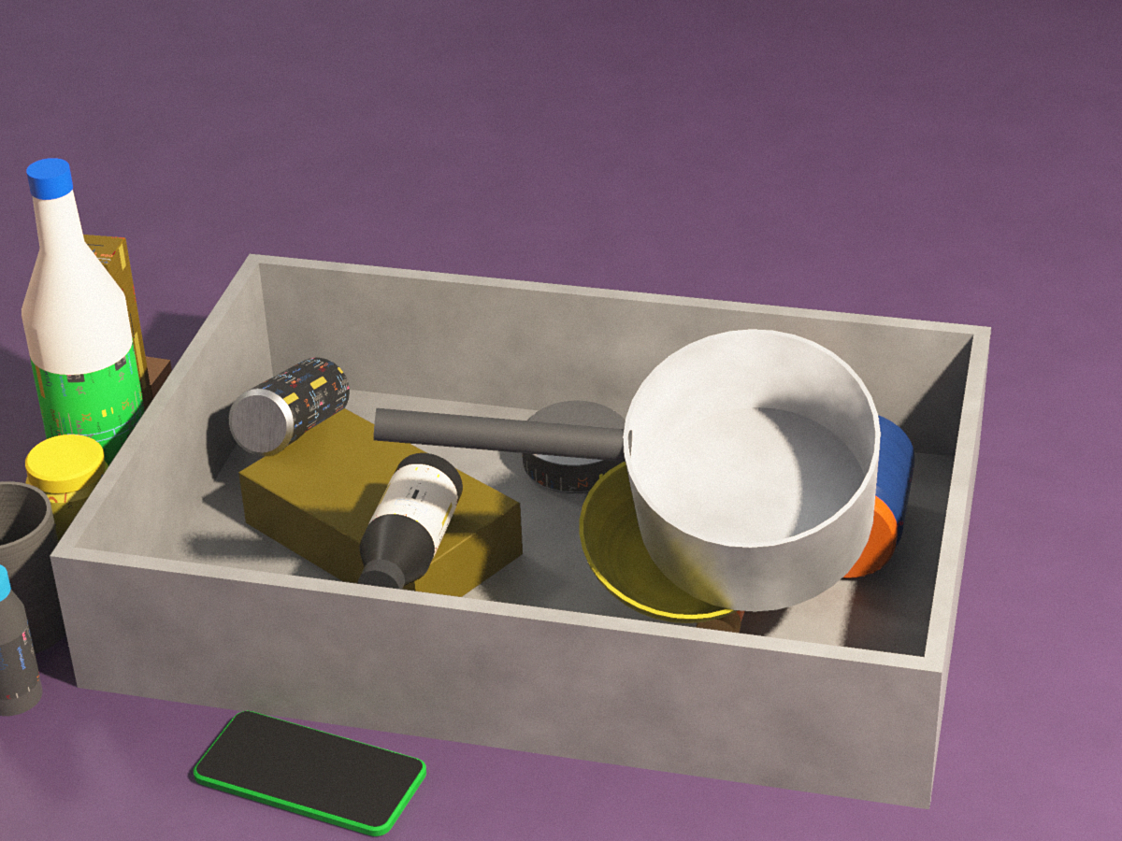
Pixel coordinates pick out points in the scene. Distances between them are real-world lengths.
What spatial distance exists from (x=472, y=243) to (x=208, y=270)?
24.3 centimetres

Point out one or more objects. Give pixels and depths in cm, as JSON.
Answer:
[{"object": "bottle", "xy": [77, 324], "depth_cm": 161.7}]

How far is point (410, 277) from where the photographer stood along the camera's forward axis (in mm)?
1792

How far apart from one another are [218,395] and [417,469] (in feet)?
0.768

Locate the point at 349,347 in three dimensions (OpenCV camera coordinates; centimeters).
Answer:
(-17.5, -6.1, 184.6)

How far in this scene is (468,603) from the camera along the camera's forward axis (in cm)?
146.0

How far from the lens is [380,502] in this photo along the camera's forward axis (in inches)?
62.68

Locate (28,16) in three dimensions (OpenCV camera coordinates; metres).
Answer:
(-0.595, -0.452, 2.495)

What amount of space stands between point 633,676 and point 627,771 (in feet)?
0.271

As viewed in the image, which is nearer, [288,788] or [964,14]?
[288,788]

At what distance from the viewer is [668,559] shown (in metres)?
1.508

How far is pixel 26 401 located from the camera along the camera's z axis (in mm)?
1877

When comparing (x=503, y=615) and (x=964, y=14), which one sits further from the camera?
(x=964, y=14)

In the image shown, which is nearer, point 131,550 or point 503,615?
point 503,615

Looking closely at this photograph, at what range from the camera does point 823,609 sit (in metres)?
1.623

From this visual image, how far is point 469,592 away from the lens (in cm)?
165.1

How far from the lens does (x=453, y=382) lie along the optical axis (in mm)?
1842

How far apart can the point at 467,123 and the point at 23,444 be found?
2.088ft
